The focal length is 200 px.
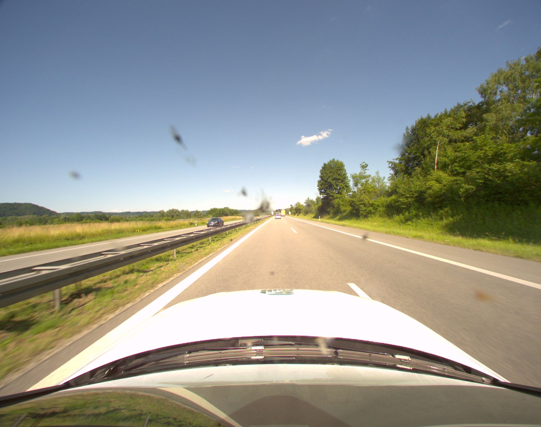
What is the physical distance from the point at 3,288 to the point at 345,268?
20.1ft

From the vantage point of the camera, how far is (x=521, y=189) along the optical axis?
1117cm

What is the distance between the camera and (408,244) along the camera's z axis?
923 cm

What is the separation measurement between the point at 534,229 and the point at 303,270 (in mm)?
12131

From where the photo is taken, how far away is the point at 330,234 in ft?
47.1

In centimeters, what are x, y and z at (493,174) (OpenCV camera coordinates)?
(1357, -229, 1250)

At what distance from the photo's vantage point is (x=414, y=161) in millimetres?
39299

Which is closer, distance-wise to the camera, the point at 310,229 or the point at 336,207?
the point at 310,229

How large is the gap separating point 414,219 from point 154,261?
19.6 metres

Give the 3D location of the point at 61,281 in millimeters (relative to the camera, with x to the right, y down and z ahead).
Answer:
(-3356, 1086, 3198)

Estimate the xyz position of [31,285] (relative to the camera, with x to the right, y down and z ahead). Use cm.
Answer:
(-343, 102, 286)

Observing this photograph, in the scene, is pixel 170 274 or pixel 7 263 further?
pixel 7 263

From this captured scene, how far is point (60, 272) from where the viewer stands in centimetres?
317

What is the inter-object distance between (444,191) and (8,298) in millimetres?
21392

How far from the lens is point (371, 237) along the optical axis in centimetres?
1212

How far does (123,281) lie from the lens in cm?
465

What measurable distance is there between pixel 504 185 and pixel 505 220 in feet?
7.21

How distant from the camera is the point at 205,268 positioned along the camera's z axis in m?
5.68

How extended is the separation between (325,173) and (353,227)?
1100 inches

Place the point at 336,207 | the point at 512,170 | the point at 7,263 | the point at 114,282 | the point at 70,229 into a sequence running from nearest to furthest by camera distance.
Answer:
the point at 114,282
the point at 7,263
the point at 512,170
the point at 70,229
the point at 336,207

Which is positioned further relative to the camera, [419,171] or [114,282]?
[419,171]

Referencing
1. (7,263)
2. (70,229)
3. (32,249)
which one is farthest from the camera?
(70,229)

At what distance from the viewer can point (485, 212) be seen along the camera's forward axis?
40.9ft
